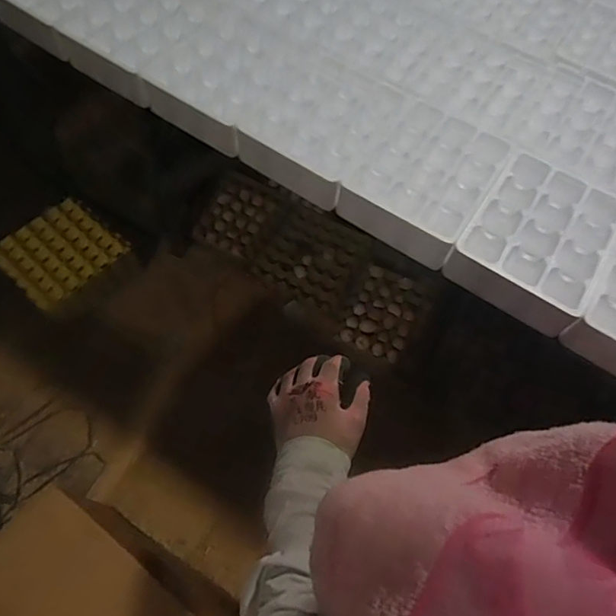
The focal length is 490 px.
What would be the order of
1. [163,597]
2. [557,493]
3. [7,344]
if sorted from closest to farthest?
[557,493] → [163,597] → [7,344]

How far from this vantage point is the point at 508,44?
0.893m

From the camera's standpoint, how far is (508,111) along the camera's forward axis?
0.801m

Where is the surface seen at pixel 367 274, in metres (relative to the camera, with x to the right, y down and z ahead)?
(0.191, -0.108, 1.572)

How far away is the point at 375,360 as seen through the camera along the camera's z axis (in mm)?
1425

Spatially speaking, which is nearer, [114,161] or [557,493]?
[557,493]

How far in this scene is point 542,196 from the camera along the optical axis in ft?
2.337

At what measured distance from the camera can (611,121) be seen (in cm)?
79.0

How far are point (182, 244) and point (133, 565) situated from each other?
40.71 inches

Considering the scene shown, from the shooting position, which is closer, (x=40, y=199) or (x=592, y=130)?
(x=592, y=130)

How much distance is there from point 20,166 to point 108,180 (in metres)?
0.240

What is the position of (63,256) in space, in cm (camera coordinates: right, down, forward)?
(-71.1, -15.1, 143.6)

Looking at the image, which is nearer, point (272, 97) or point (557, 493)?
point (557, 493)

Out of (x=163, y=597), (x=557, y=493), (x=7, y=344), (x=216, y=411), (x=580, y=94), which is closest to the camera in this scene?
(x=557, y=493)

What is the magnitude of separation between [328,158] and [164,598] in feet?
2.083

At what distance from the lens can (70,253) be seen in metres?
1.440

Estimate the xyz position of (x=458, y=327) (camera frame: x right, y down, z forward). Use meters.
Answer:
(0.452, 0.056, 1.468)

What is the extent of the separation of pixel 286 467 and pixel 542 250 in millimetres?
493

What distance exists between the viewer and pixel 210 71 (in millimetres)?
812

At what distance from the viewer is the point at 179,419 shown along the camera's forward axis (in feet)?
3.793

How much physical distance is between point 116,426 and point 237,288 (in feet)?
1.691

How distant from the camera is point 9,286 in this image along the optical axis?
55.81 inches

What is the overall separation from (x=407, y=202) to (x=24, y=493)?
118.9 cm
